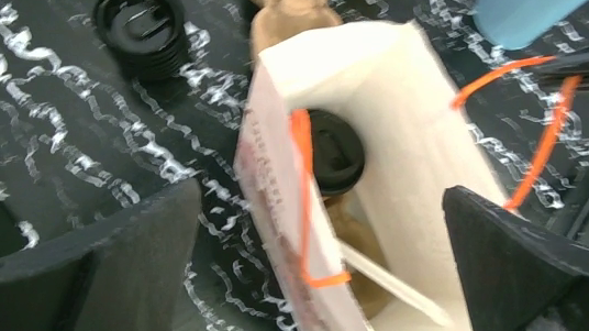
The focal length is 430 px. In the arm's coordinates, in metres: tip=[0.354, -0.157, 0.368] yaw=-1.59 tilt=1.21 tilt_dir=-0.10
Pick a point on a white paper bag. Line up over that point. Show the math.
White paper bag: at (375, 74)
Spot straight below the gripper: (254, 259)
Gap right in the picture ~ 0.073 m
Gap up in the picture ~ 0.132 m
Picture right, in the arm's axes = (cos(yaw), sin(yaw)) = (cos(-1.59), sin(-1.59)) = (-0.019, -1.000)
Picture up, in the arm's axes = (-sin(yaw), cos(yaw)) = (1.000, -0.019)
Move = gap right * picture right + gap up * picture up = 0.073 * (-0.019, -1.000) + 0.132 * (1.000, -0.019) = (0.131, -0.076) m
New position = tip + move = (0.354, -0.157) + (0.131, -0.076) = (0.485, -0.233) m
Distance to move = sqrt(0.131**2 + (-0.076)**2) = 0.151 m
Lined up to begin with (within 0.02 m)? 0.151 >= 0.02, so no
